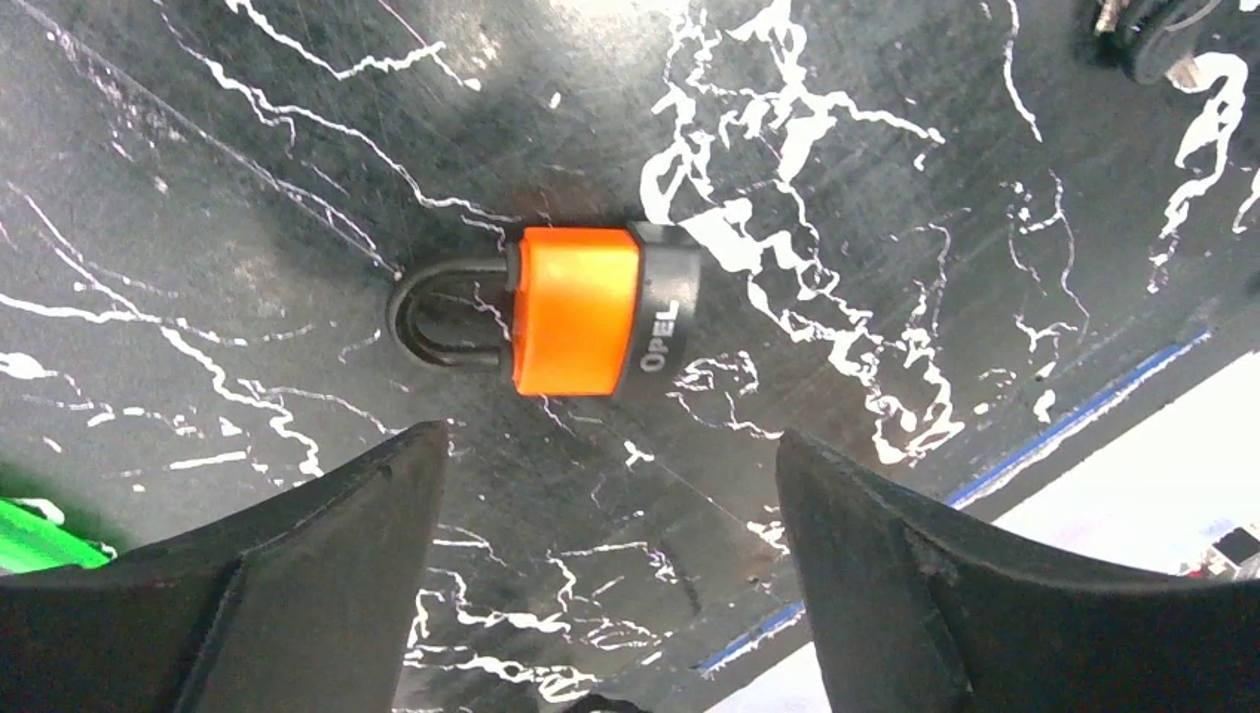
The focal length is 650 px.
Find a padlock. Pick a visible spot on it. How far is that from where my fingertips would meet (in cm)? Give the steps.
Where the fingertips would meet: pixel (608, 439), depth ≈ 14.9 cm
Padlock: pixel (601, 281), depth ≈ 14.7 cm
Forward = object depth − fingertip depth = 14.7 − 14.9 = -0.2 cm
Right of the fingertips ≈ -0.2 cm
Down from the fingertips ≈ -3.6 cm
Total distance = √(forward² + right² + down²) = √((-0.2)² + (-0.2)² + (-3.6)²) = 3.6 cm
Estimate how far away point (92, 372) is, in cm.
14.2
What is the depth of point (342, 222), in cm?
13.9
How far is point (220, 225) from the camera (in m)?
0.131
